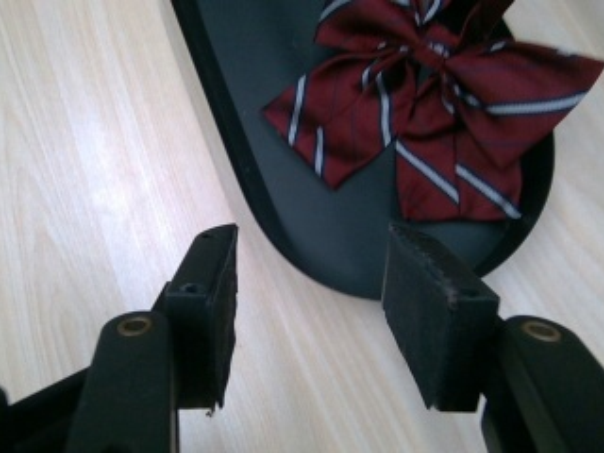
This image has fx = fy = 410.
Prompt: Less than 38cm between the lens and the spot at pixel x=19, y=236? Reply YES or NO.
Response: YES

